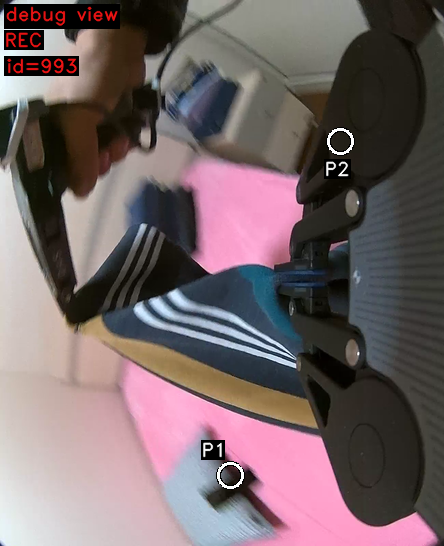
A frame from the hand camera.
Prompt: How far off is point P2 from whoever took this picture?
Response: Close to 64mm.

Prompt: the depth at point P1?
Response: I'd estimate 558mm.

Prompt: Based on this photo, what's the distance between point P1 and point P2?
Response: About 792mm apart.

